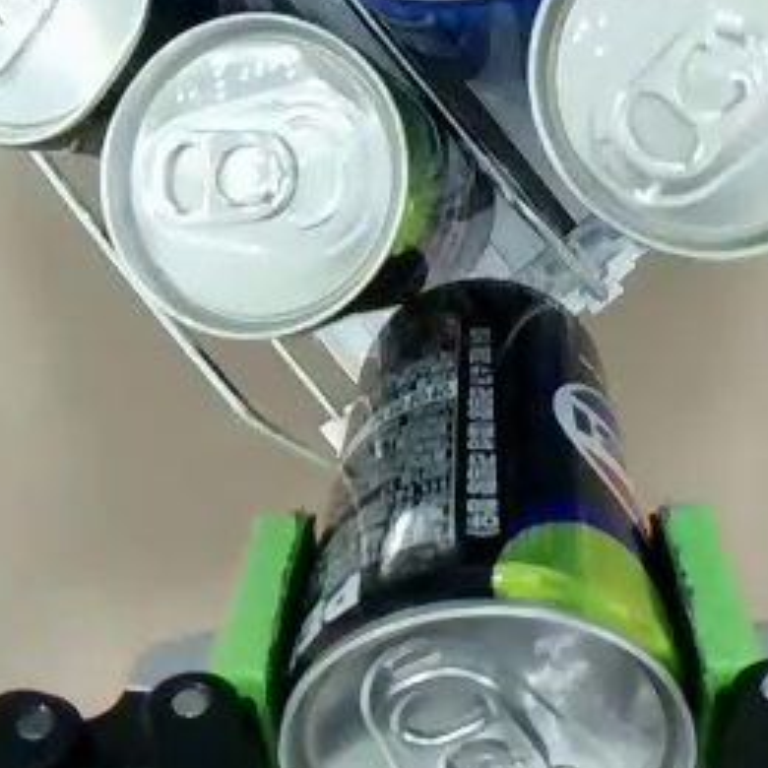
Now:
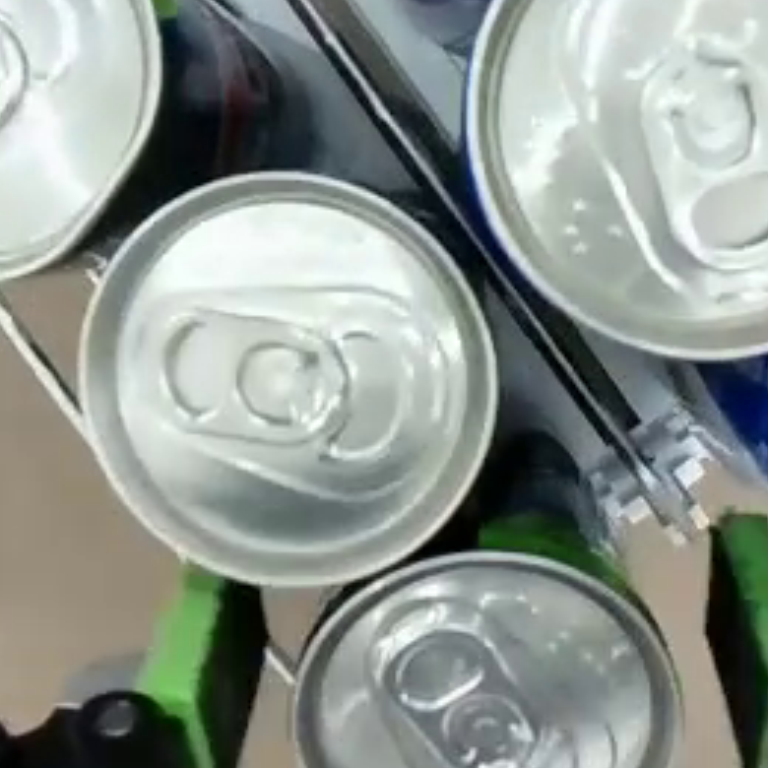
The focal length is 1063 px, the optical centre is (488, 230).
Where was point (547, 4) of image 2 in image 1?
out of view
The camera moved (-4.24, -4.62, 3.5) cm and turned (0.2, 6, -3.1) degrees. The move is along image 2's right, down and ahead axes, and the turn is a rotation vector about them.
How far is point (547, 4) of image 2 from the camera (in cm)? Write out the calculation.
In image 1: out of view, so can't triangulate
Depth ≈ 11.0 cm
